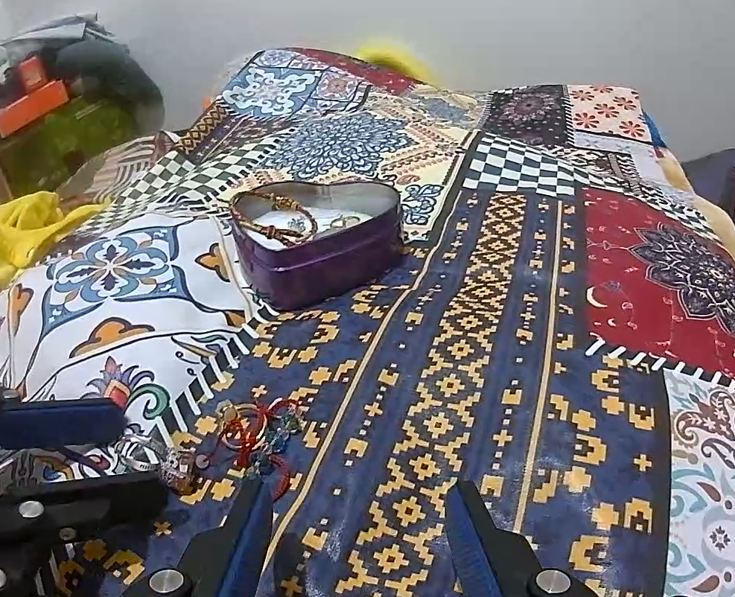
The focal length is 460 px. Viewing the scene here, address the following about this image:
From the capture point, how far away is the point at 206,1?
4.292 ft

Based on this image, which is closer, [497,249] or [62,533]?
[62,533]

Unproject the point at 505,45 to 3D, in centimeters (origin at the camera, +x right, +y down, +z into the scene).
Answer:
(41.9, -79.8, 122.6)

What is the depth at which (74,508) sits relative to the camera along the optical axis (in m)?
0.103

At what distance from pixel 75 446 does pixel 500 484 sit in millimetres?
162

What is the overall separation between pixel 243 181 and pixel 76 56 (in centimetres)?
151.1

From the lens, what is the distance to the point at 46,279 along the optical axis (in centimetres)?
22.5

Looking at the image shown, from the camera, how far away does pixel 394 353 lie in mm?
189

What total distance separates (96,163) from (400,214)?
3.927 feet

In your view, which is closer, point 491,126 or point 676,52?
point 491,126

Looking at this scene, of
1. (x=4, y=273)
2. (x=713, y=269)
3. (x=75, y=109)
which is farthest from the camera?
(x=75, y=109)

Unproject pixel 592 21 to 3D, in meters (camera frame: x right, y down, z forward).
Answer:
(0.664, -0.866, 1.083)

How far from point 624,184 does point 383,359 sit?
393mm

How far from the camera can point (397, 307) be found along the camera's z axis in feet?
0.700

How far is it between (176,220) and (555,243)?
0.246 metres

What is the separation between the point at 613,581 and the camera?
10.2 centimetres

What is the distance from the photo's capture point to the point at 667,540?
10.6 cm

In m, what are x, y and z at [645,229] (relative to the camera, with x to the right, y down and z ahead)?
(0.185, -0.054, 0.267)

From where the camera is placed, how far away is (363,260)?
9.48 inches

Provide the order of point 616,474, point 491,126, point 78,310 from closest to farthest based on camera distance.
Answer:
1. point 616,474
2. point 78,310
3. point 491,126

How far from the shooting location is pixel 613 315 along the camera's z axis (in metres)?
0.205

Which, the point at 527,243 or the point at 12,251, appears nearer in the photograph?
the point at 527,243

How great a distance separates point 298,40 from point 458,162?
4.305 ft
